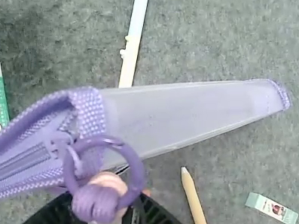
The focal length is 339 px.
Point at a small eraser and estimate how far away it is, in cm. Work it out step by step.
Location: (270, 209)
Edge pixels: (247, 197), (296, 220)
Span in pixels = sqrt((296 - 247)**2 + (220 - 197)**2) = 54 px
Real span ~ 6.0 cm
Distance from the camera = focal length * real span / span in pixels = 339 * 6.0 / 54 = 37.7 cm
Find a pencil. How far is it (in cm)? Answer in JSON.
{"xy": [197, 204], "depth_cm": 33.2}
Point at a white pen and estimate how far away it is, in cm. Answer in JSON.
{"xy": [135, 25], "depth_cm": 30.3}
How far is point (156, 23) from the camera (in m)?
0.32
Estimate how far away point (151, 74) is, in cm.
31.8
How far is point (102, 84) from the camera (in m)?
0.30
